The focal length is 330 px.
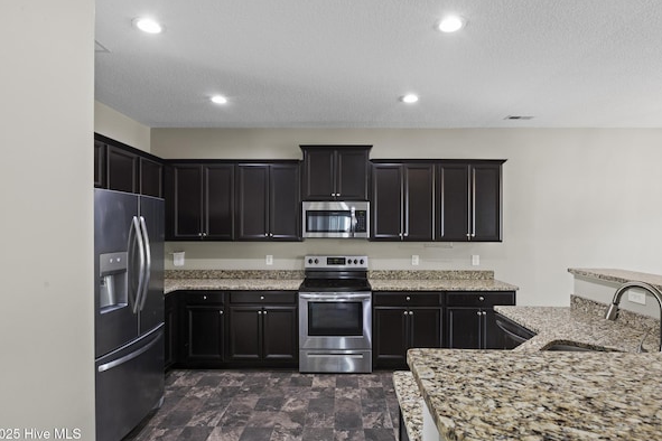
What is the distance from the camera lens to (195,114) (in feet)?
11.9

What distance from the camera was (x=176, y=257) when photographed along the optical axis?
4.05 metres

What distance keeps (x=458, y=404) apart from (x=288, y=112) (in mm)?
3398

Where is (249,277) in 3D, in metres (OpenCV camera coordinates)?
(-1.01, 0.70, 4.08)

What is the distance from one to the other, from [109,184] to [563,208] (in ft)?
16.1

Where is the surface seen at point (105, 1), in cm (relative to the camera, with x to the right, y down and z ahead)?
(-118, -115, 173)

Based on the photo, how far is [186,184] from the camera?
3818mm

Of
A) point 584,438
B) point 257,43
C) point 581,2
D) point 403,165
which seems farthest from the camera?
point 403,165

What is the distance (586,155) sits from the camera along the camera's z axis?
3972 mm

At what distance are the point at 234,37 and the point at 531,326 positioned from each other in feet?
8.48

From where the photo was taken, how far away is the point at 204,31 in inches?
79.3

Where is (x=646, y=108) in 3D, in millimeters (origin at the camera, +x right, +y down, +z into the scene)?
(3201, -1141, 3246)

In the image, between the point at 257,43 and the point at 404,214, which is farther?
the point at 404,214

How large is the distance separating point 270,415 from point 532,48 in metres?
3.37

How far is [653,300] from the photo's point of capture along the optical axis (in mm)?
1785

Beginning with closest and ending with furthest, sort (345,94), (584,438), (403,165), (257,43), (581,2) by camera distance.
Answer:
(584,438)
(581,2)
(257,43)
(345,94)
(403,165)

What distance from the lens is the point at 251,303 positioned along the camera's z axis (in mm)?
3572

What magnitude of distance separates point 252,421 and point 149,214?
1.86 meters

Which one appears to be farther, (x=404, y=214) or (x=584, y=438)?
(x=404, y=214)

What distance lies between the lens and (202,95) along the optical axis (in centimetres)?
308

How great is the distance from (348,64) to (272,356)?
9.69ft

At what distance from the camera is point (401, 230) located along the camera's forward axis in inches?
148
